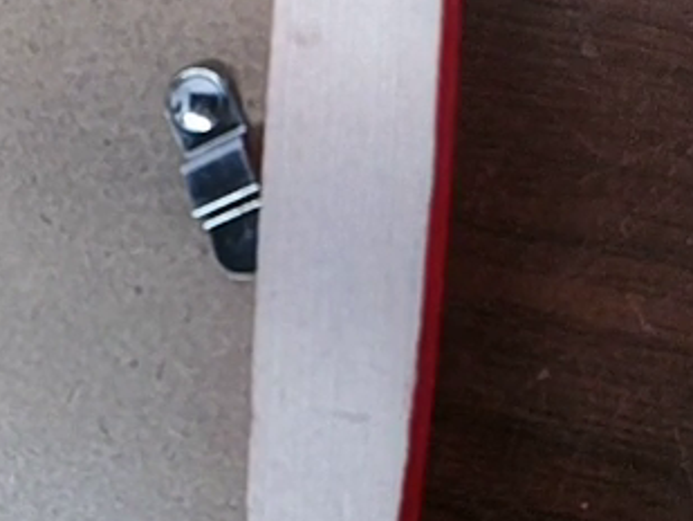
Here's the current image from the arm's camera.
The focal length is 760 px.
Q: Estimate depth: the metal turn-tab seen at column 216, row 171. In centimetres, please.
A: 8 cm
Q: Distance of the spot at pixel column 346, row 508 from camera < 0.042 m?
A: no
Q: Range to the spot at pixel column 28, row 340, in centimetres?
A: 9 cm
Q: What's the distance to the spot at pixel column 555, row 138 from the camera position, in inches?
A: 3 in
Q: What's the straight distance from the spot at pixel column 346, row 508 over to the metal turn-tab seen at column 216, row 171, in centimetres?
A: 4 cm
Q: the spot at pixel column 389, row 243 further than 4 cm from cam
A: yes
